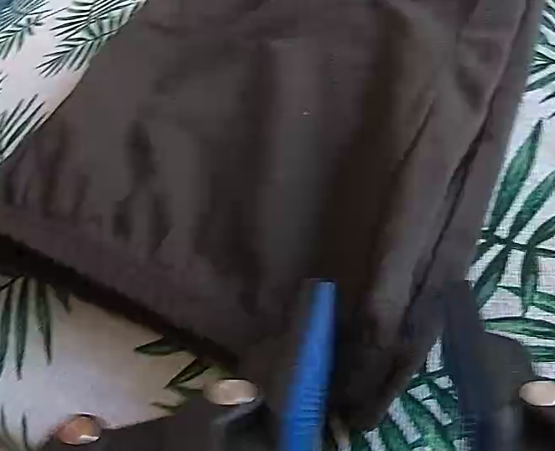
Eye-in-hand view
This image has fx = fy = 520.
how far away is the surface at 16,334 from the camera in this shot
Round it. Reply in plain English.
From the lens, the surface at 16,334 is about 0.19 m away.
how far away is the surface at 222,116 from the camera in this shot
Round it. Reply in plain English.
From the lens, the surface at 222,116 is about 0.21 m away.
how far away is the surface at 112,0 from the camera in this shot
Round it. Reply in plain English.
From the lens, the surface at 112,0 is about 0.35 m away.
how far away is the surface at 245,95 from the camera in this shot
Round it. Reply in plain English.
From the lens, the surface at 245,95 is about 0.21 m away.
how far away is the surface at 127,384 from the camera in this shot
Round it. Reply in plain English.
From the lens, the surface at 127,384 is about 0.17 m away.
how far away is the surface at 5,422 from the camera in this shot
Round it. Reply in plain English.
From the lens, the surface at 5,422 is about 0.17 m away.
